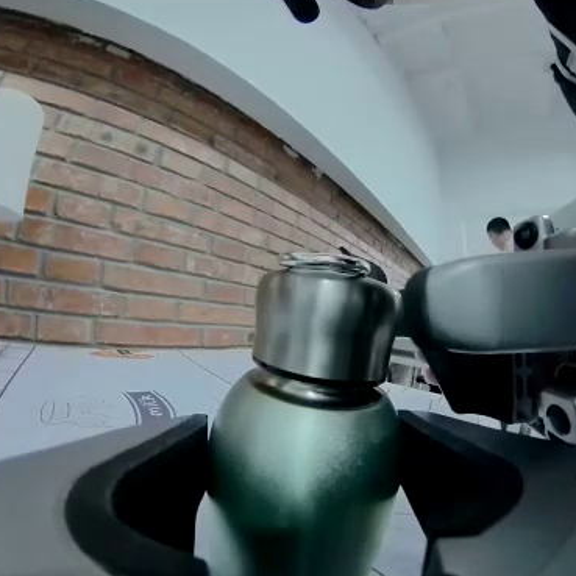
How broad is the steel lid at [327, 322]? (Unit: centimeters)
5.0
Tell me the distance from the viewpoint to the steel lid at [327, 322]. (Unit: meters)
0.072
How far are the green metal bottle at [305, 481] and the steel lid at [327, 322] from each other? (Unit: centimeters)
5.1
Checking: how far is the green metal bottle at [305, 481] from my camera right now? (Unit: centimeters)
6.2
